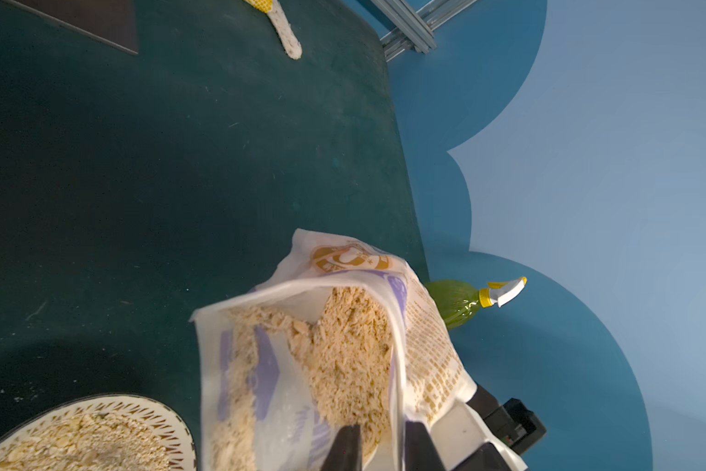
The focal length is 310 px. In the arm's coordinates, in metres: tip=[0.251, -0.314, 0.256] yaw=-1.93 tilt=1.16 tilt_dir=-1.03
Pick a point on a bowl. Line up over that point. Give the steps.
Bowl: at (139, 404)
Going straight down, the gripper lands at: (146, 399)
Offset right in the image ≈ -0.002 m
Offset up in the image ≈ -0.003 m
Image right, in the arm's axes = (cos(yaw), sin(yaw)) = (cos(-1.93), sin(-1.93)) = (-0.352, -0.936)
Image up, in the arm's axes = (-sin(yaw), cos(yaw)) = (0.936, -0.352)
Move = offset right · image right + offset up · image up = -0.002 · (-0.352, -0.936) + (-0.003) · (0.936, -0.352) = (-0.002, 0.003) m
Target = tip + move = (0.251, -0.314) + (-0.002, 0.003) = (0.249, -0.311) m
Length of the move = √((-0.002)² + 0.003²) = 0.004 m
Lined up before the move (within 0.02 m)? 0.004 < 0.02, so yes
